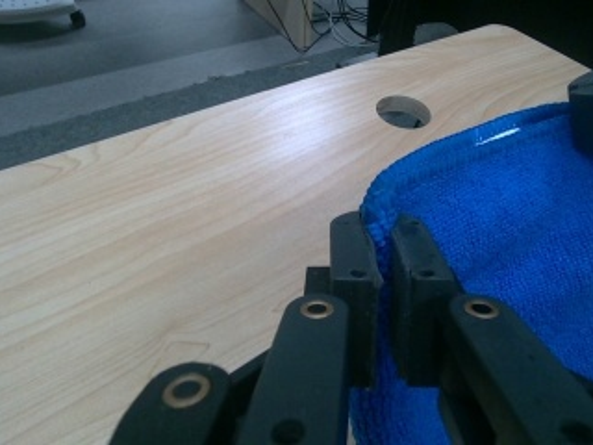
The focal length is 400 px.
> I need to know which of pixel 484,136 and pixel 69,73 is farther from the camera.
Pixel 69,73.
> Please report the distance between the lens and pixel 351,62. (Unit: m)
Around 1.51 m.
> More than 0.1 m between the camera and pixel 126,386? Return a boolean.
True
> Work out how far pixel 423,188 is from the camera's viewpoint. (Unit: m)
Around 0.10 m.
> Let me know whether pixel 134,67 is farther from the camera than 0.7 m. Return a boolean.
True
